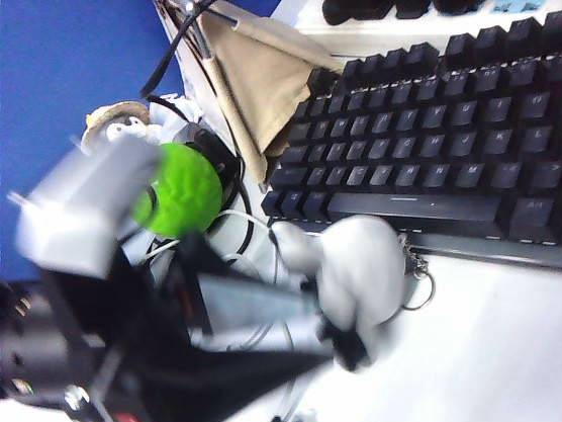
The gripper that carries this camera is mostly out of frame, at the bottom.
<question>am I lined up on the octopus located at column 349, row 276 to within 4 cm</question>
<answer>no</answer>
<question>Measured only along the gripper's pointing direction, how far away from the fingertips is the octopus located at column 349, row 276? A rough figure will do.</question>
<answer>Roughly 13 cm ahead of the tips.</answer>
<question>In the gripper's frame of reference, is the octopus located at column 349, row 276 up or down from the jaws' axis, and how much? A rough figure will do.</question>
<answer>Move 6 cm down.</answer>
